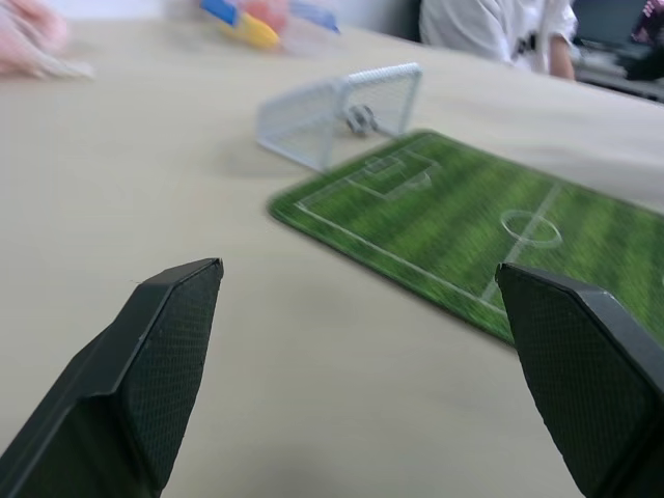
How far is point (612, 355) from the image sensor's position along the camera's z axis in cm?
6.2

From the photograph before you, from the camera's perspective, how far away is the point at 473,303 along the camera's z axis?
175mm

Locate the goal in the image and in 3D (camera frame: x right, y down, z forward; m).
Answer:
(338, 109), at (0.005, -0.084, 0.245)

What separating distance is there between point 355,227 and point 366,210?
22mm

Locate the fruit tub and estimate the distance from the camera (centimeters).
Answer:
(260, 16), 53.3 centimeters

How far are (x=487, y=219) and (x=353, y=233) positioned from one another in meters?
0.086

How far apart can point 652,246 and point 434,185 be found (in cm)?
13.1

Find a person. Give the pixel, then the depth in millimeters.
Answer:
(497, 32), 1079 millimeters

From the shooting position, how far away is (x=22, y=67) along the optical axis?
0.353 meters

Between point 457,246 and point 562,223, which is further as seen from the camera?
point 562,223

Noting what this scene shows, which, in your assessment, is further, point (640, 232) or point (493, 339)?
point (640, 232)

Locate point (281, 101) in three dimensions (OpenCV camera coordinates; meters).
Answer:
(-0.032, -0.097, 0.267)

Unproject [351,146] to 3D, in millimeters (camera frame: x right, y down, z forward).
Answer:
(15, -79, 312)

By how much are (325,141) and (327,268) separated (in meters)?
0.104

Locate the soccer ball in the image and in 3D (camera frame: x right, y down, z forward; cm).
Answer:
(361,117), at (2.6, -11.2, 34.8)

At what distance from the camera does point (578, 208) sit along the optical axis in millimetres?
269

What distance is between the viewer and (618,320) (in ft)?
0.218

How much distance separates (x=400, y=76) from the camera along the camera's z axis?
0.974ft

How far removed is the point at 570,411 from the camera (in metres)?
0.073

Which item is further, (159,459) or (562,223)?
(562,223)

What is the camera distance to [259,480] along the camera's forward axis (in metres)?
0.096
